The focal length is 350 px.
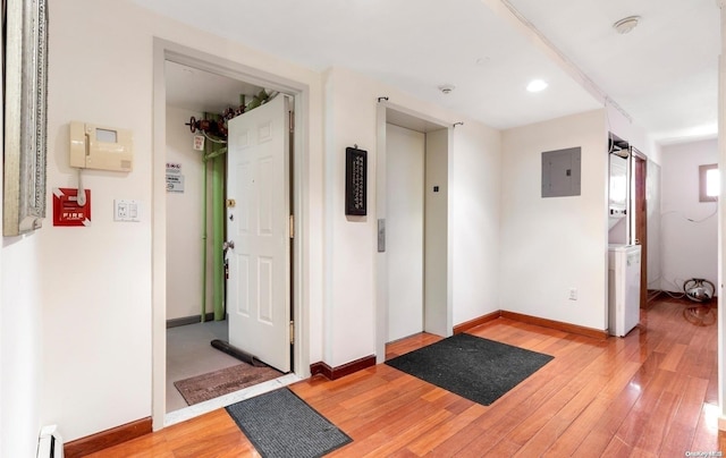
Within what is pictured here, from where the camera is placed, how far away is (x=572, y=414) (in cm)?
204

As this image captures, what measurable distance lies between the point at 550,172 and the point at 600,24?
71.3 inches

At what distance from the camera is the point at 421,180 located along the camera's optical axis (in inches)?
141

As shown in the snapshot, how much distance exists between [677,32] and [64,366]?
389cm

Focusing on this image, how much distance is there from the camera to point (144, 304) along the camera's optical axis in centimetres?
182

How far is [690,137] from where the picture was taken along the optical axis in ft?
16.3

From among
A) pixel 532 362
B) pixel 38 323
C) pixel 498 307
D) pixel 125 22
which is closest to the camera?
pixel 38 323

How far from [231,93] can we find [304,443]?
3.02 m

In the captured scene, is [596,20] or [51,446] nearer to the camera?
[51,446]

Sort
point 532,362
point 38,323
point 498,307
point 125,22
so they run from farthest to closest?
point 498,307 → point 532,362 → point 125,22 → point 38,323

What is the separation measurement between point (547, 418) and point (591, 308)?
1.89 m

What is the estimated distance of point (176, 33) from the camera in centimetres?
191

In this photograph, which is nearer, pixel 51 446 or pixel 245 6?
pixel 51 446

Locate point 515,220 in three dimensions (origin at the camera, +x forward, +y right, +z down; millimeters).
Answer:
(4008, 1749, -98)

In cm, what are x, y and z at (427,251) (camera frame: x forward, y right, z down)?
(359, 66, 23)

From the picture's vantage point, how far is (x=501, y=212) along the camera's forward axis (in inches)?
163

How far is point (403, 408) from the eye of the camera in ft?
6.97

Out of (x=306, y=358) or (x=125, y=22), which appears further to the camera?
(x=306, y=358)

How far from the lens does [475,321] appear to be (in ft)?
12.4

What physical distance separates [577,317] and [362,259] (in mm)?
2428

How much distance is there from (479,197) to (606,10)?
2.06 meters

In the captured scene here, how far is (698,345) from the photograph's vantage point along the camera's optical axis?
10.4 ft

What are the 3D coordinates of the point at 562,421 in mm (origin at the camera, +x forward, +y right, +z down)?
(1976, 1125, 1086)
